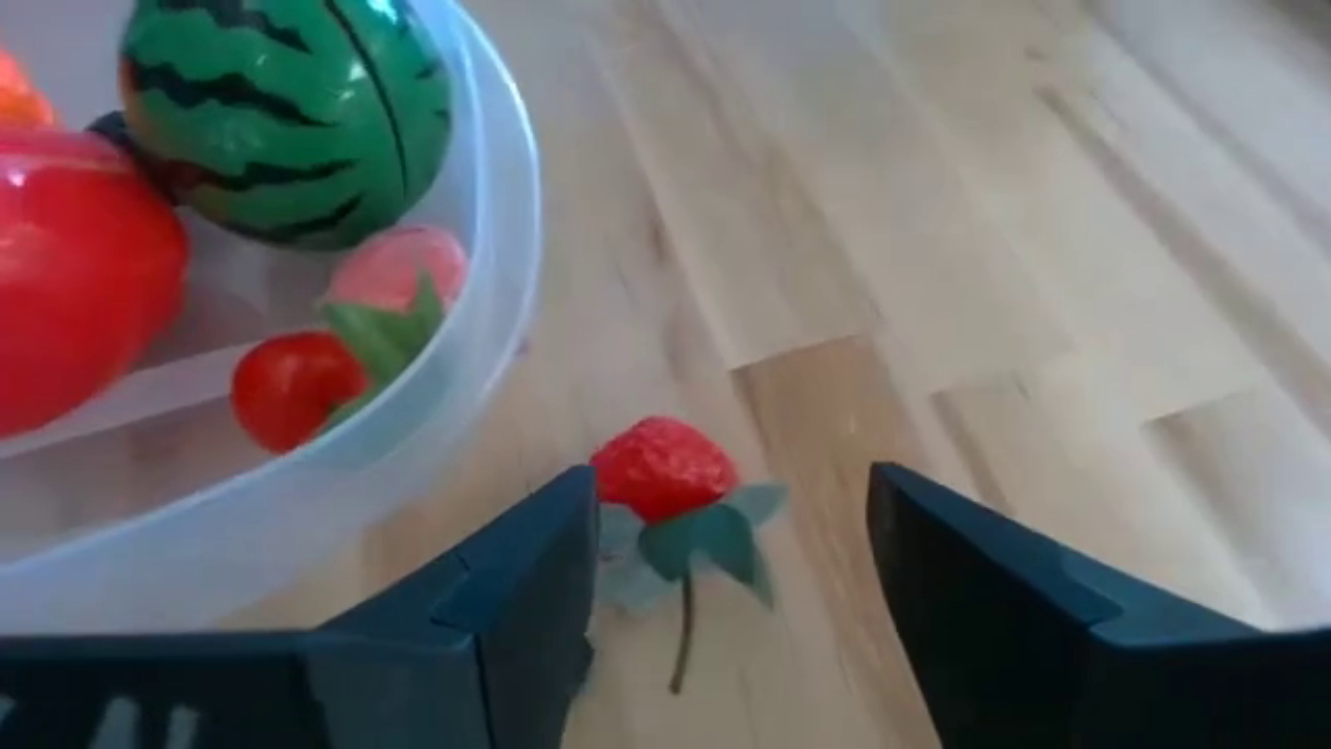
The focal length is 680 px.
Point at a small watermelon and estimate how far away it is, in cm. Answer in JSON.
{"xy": [283, 92], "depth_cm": 11.8}
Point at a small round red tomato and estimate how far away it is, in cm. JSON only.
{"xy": [298, 377], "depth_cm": 12.7}
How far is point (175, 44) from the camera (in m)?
0.116
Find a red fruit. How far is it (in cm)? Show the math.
Pixel: (662, 467)
Endpoints: (639, 424), (682, 512)
Size in pixels = sqrt((682 - 639)**2 + (512 - 424)**2) = 98 px
Physical size ~ 1.8 cm
Depth = focal length * physical size / size in pixels = 680 * 1.8 / 98 = 12.5 cm
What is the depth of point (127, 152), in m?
0.133
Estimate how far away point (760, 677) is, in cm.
13.6
